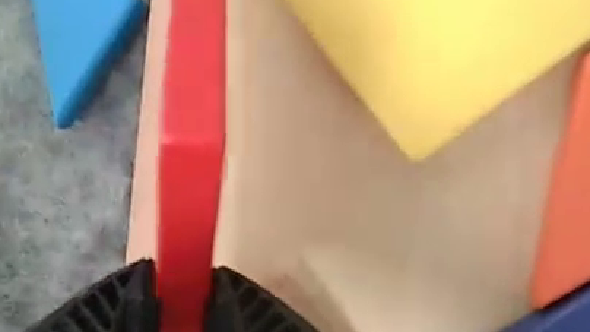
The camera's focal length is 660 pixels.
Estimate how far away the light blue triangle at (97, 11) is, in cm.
15.7
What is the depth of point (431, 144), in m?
0.129
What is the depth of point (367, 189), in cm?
14.1
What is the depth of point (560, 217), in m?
0.124
